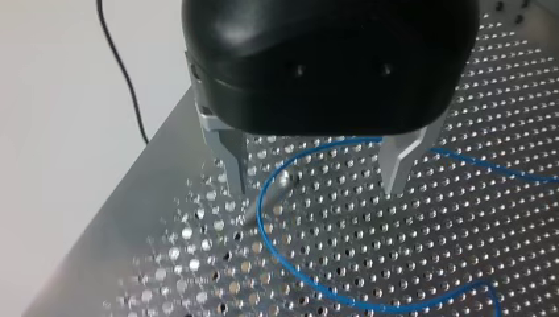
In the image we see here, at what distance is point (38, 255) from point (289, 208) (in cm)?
21.3

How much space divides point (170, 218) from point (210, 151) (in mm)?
72

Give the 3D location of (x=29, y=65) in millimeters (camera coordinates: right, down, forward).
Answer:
(-230, -95, 362)

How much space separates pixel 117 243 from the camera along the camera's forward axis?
338mm

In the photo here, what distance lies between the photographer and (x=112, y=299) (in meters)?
0.327

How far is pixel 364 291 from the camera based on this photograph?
376 millimetres

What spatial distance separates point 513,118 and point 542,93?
2.51 inches

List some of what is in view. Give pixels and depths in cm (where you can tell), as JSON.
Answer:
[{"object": "slim post", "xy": [268, 192], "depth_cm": 37.9}, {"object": "blue cable", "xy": [261, 222]}, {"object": "perforated table", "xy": [462, 218], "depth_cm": 42.0}]

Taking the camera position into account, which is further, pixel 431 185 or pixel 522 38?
pixel 522 38

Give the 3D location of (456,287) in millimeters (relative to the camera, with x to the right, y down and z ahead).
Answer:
(171, 115, 398)

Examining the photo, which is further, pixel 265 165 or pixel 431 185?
pixel 431 185

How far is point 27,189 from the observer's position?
1.095 feet

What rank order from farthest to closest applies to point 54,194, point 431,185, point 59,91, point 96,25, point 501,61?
1. point 501,61
2. point 431,185
3. point 96,25
4. point 59,91
5. point 54,194

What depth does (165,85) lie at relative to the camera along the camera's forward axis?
0.387 metres

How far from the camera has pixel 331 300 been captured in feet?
1.205

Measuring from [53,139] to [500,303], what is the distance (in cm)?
45.0

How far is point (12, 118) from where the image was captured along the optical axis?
346 millimetres

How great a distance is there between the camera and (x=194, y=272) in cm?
34.6
